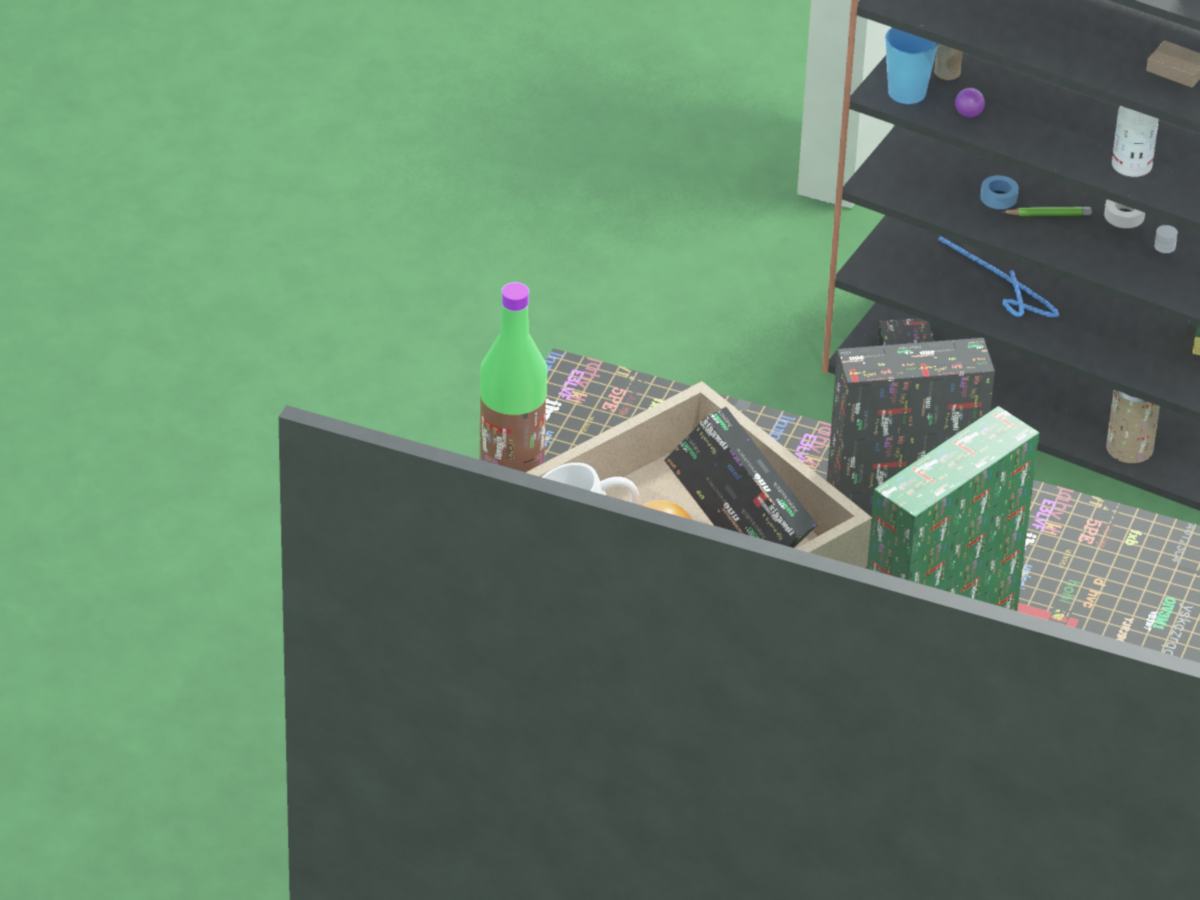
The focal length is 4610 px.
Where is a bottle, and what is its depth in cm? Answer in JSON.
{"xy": [513, 390], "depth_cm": 523.5}
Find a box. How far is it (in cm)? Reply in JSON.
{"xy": [901, 408], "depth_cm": 525.0}
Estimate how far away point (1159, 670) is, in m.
4.486
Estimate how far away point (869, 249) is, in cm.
657.8
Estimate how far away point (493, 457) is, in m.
5.311
